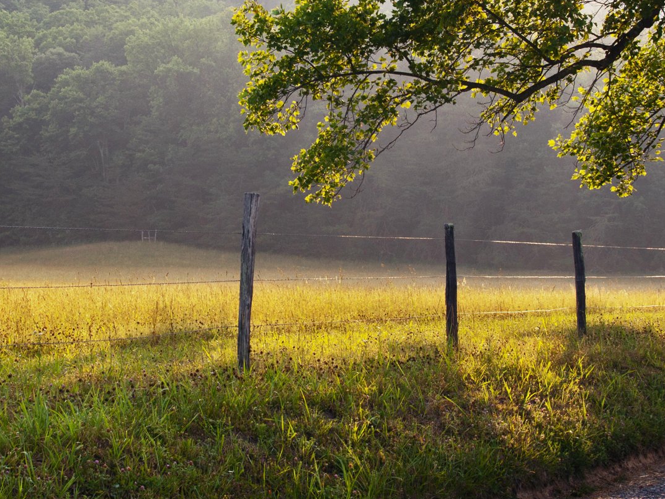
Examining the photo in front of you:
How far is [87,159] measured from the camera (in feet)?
222

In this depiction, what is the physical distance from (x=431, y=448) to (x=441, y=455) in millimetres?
102

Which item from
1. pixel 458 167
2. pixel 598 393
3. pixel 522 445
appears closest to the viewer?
pixel 522 445

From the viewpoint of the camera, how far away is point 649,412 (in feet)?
24.1

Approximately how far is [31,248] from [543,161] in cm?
3794

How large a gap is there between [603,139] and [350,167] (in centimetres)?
501

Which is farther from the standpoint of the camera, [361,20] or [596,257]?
[596,257]

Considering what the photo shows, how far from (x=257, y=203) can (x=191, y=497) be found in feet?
10.5

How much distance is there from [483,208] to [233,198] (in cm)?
1985

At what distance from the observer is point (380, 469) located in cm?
558

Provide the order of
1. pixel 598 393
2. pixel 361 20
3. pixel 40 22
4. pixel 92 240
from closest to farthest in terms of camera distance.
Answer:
pixel 598 393
pixel 361 20
pixel 92 240
pixel 40 22

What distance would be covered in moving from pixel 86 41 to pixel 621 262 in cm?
5121

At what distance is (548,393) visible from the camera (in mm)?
7307

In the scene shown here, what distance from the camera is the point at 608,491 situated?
19.7 ft

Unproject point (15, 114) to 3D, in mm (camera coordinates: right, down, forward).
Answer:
(-24644, -10594, 64532)

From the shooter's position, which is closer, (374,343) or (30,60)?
(374,343)

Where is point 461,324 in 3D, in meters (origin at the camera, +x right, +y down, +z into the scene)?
(1.84, 1.06, 11.39)

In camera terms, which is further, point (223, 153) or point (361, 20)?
point (223, 153)

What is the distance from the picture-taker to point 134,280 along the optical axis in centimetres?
1838

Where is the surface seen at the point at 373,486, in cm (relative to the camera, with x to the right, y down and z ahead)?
(27, 154, 537)

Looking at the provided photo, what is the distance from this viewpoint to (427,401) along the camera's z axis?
6.79 metres

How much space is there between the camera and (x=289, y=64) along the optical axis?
11.9m

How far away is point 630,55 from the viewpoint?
14322 millimetres
